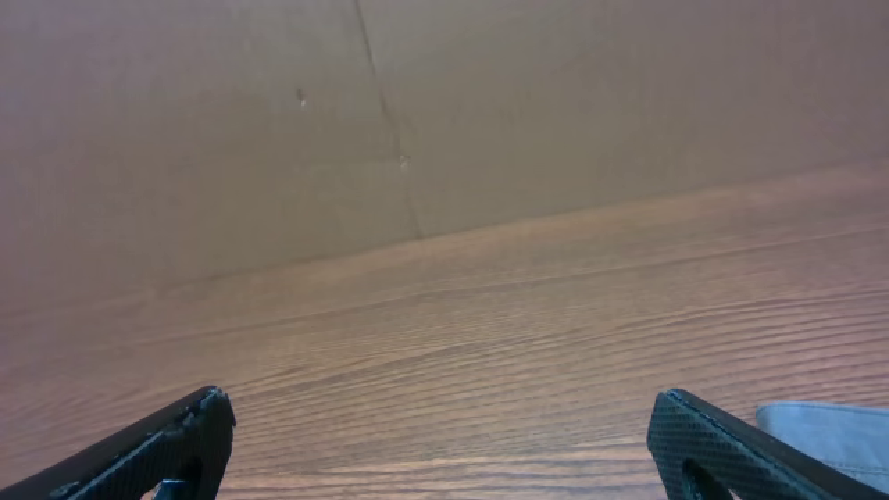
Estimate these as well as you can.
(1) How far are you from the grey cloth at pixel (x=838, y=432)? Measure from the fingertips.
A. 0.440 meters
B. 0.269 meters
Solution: B
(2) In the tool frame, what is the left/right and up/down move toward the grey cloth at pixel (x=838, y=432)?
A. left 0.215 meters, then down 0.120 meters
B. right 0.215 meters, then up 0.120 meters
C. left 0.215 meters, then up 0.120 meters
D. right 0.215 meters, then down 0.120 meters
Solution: D
